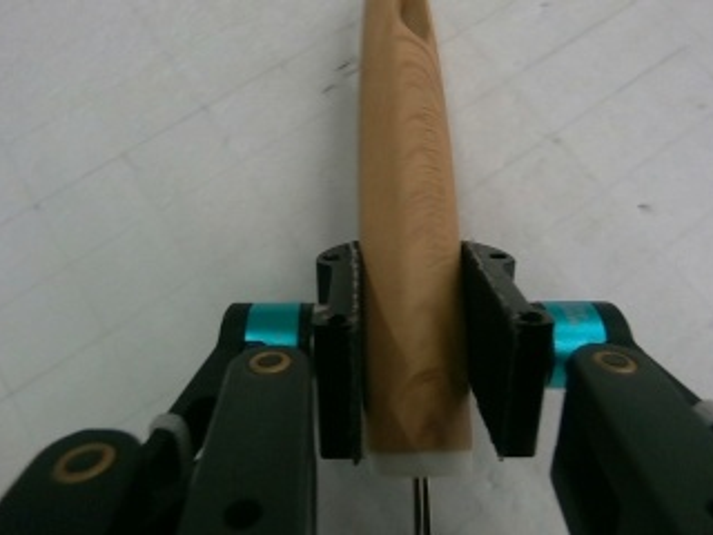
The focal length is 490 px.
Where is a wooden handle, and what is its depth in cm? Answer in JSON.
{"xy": [417, 384], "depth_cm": 8.3}
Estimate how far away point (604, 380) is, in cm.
6.4
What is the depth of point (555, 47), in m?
0.130
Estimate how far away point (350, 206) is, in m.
0.118
